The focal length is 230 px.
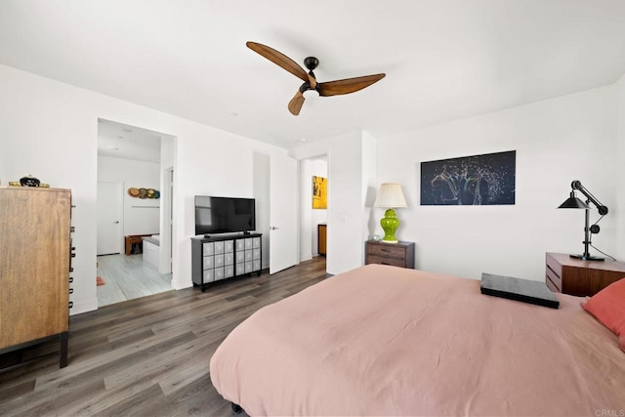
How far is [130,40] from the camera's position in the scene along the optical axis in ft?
5.97

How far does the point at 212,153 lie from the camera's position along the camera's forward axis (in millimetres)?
3730

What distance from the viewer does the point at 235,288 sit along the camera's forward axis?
11.3 feet

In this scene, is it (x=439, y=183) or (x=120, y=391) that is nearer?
(x=120, y=391)

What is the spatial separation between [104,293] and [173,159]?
2.14 m

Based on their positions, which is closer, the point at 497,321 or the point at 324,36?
the point at 497,321

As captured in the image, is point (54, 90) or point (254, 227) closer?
point (54, 90)

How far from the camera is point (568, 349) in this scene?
939 millimetres

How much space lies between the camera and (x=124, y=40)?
5.97 feet

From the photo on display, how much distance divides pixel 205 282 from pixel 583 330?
12.0ft

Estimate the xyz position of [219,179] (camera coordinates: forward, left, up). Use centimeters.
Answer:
(383, 157, 49)

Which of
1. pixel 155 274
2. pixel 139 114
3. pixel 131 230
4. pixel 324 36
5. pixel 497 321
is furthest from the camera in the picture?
pixel 131 230

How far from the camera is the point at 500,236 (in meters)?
2.92

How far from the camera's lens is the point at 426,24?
1.63 metres

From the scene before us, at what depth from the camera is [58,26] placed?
1.70 metres

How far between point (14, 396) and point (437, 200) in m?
4.45

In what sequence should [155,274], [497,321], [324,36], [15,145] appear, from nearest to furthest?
[497,321], [324,36], [15,145], [155,274]

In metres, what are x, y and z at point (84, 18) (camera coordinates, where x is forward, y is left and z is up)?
(1.61, 1.62, 1.35)

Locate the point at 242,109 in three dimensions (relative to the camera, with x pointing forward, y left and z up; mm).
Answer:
(3018, 929, 1312)

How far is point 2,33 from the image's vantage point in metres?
1.79

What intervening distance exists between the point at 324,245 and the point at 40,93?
16.8 feet

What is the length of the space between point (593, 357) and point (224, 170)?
4.17 m

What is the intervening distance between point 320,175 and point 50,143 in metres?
4.68
